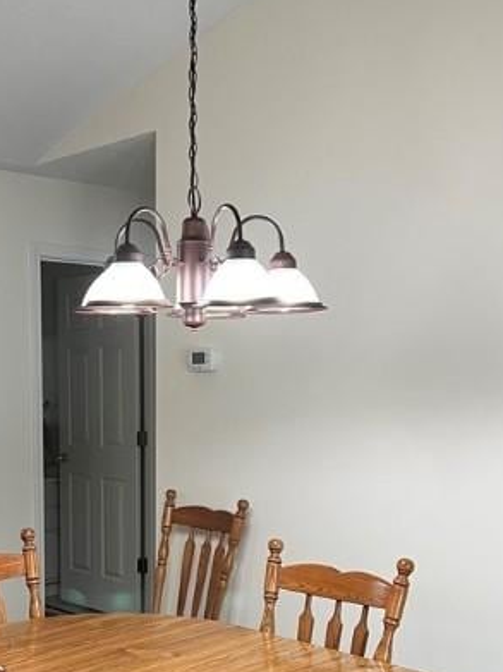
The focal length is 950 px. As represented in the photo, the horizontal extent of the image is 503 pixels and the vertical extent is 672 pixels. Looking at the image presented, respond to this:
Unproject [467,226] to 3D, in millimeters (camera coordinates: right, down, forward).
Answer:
(666, -332, 3028)

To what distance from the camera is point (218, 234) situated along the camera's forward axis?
12.5 ft

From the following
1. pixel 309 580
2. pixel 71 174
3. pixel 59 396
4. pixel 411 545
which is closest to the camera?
pixel 309 580

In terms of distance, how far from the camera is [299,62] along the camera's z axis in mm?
3531

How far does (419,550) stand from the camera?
3084 millimetres

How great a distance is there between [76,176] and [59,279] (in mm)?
1174

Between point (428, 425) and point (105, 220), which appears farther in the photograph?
point (105, 220)

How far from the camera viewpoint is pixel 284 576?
2.68 metres

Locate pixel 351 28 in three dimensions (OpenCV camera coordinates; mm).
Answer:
(334, -1034, 3387)

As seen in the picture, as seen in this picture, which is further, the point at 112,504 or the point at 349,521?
the point at 112,504

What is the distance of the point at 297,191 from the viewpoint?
11.5 feet

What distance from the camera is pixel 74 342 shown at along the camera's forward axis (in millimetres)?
5791

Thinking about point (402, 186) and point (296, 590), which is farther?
point (402, 186)

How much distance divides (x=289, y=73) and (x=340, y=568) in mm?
1785

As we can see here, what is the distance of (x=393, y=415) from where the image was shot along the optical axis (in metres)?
3.17

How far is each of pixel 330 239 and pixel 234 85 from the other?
0.78 meters

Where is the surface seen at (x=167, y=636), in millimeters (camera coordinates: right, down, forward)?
(-229, 822, 2511)

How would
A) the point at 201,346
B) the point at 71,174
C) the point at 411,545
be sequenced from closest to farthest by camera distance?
the point at 411,545
the point at 201,346
the point at 71,174

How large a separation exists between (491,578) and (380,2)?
6.26ft

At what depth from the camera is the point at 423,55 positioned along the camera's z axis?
125 inches

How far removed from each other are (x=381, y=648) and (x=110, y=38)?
2.58 metres

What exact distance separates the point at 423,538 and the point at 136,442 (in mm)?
2606

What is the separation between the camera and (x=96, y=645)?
241 cm
